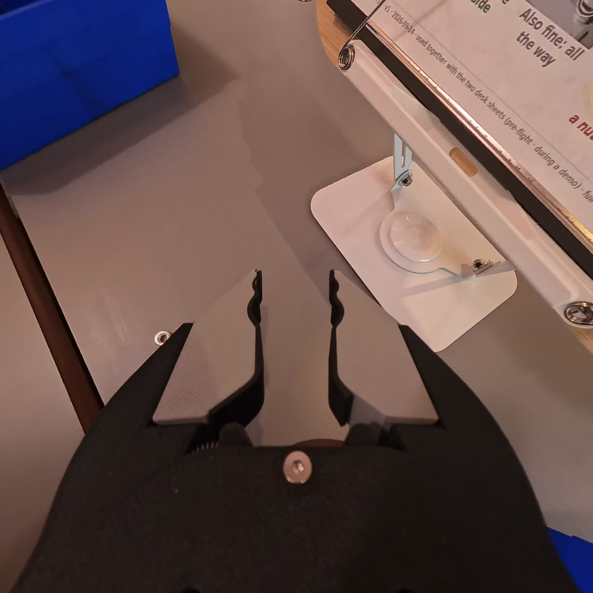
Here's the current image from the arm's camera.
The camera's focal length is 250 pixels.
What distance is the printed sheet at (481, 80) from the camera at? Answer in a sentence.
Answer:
The estimated depth of the printed sheet at (481, 80) from the camera is 4.9 in.
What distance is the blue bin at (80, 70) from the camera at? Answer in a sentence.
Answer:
The estimated depth of the blue bin at (80, 70) from the camera is 9.7 in.
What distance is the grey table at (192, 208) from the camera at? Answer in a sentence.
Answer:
The estimated depth of the grey table at (192, 208) from the camera is 11.1 in.
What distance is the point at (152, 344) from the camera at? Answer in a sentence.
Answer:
The estimated depth of the point at (152, 344) from the camera is 9.2 in.
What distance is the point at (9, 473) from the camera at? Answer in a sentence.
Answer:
The estimated depth of the point at (9, 473) from the camera is 7.6 in.
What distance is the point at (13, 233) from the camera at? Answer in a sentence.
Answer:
The estimated depth of the point at (13, 233) from the camera is 10.0 in.
